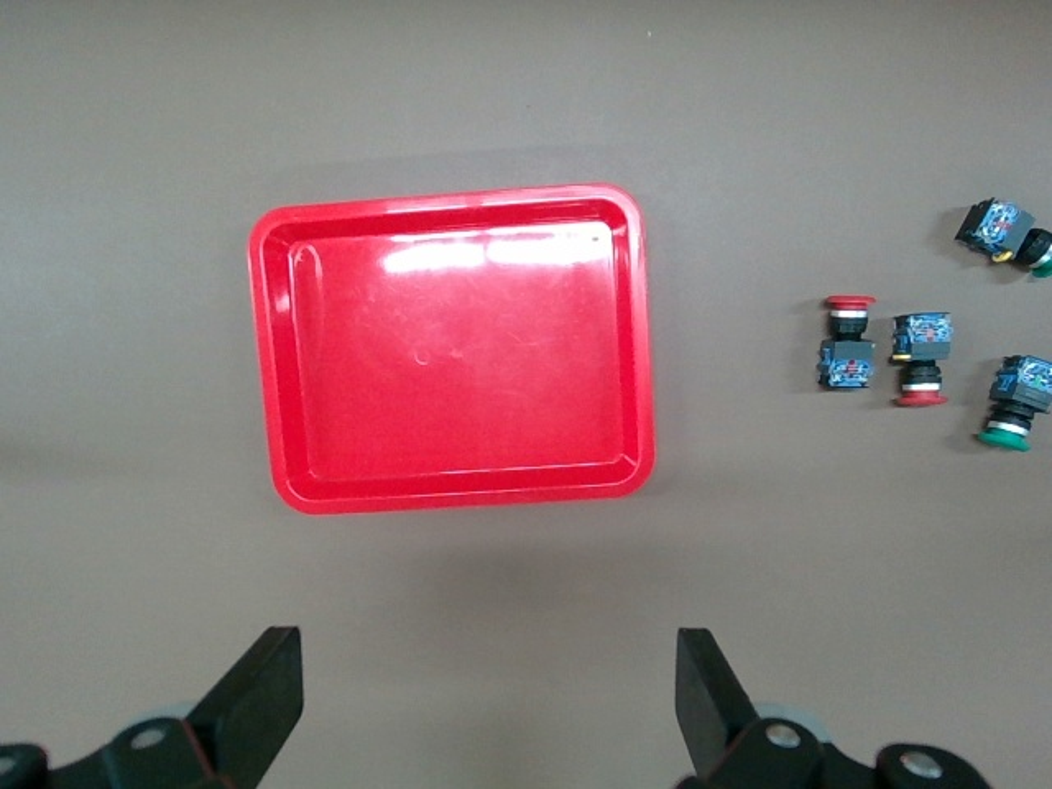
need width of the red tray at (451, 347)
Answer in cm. around 33.3 cm
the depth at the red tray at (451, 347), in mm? around 567 mm
